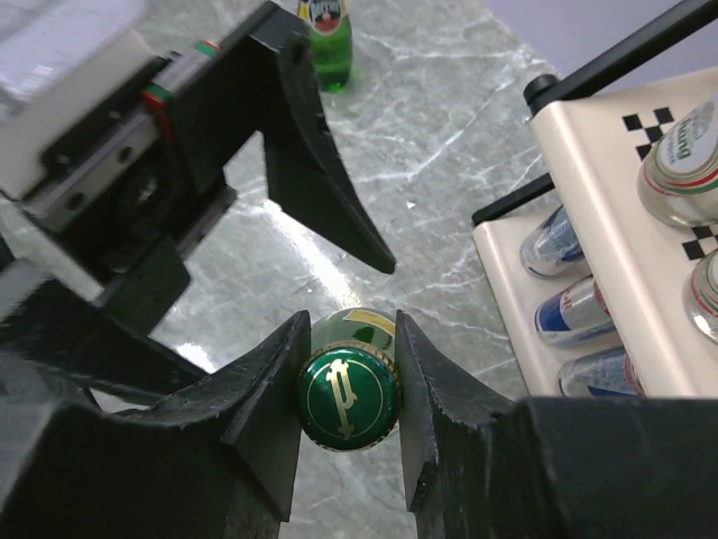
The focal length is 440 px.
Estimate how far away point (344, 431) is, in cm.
10.9
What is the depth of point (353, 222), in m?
0.202
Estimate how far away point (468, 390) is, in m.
0.082
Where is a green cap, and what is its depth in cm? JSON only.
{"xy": [350, 386], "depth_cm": 11.0}
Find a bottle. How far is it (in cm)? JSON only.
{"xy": [338, 42], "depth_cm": 51.1}
